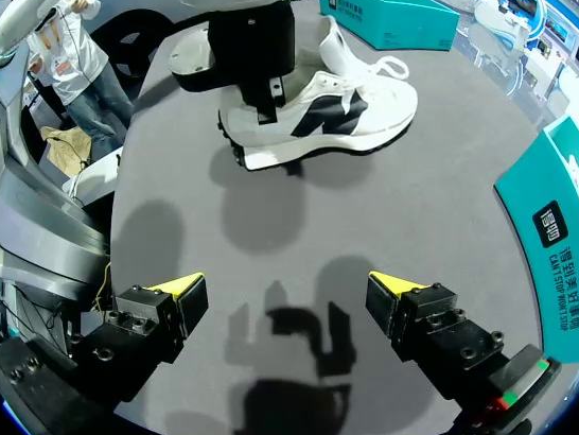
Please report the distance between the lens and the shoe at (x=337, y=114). Around 23.7 centimetres.
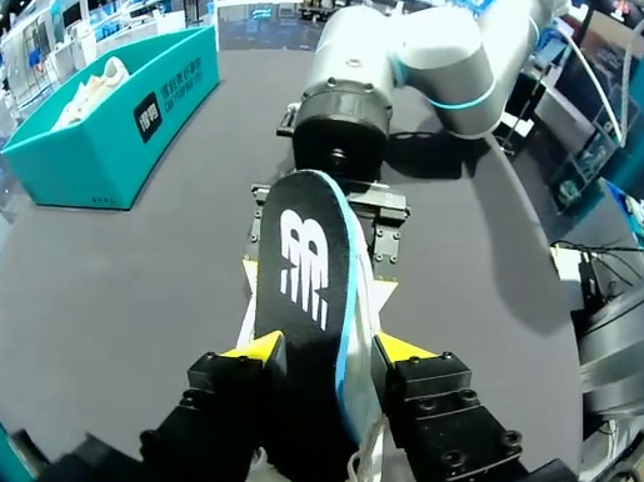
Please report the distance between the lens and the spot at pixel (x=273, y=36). Around 328.5 centimetres.
